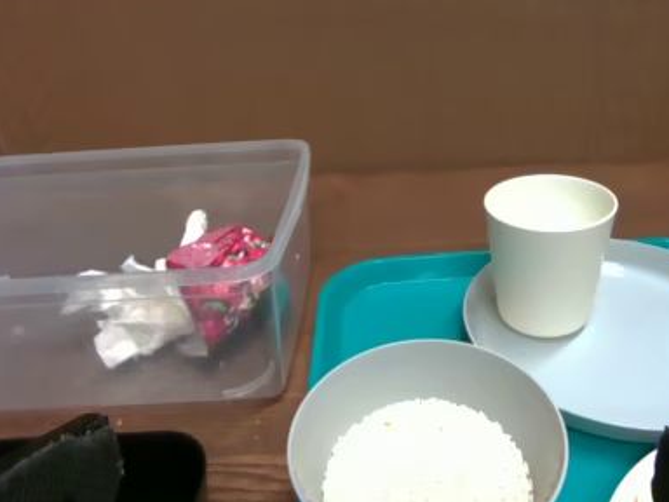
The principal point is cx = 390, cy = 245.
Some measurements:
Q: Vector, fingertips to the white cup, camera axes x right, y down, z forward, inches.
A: (4.1, -2.2, 10.4)
